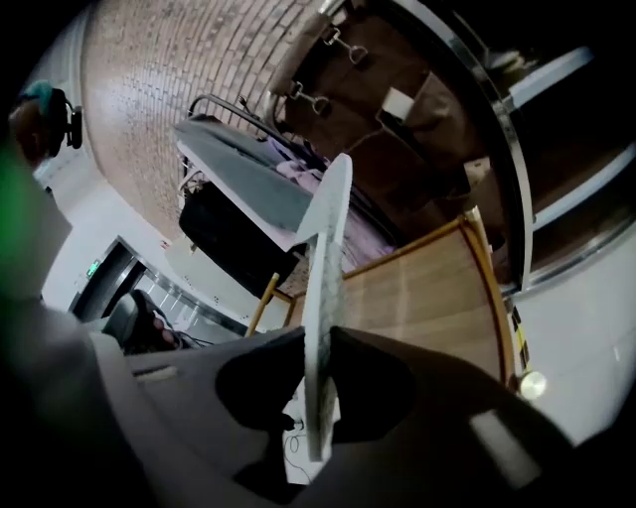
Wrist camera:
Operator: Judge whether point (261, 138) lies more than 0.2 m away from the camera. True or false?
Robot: true
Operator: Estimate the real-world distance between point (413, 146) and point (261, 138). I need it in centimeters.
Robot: 50.0 cm
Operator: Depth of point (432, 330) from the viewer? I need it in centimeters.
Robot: 18.1 cm
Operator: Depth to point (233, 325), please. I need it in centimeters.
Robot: 209.4 cm
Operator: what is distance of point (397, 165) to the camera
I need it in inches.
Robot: 8.8 in
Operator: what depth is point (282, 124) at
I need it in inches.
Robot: 10.0 in
